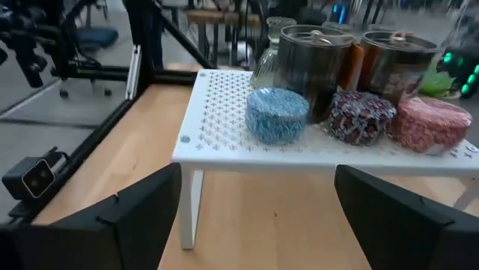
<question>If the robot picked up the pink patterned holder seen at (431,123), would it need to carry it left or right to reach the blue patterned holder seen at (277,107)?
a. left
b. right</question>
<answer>a</answer>
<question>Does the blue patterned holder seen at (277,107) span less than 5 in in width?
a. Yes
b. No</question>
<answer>a</answer>
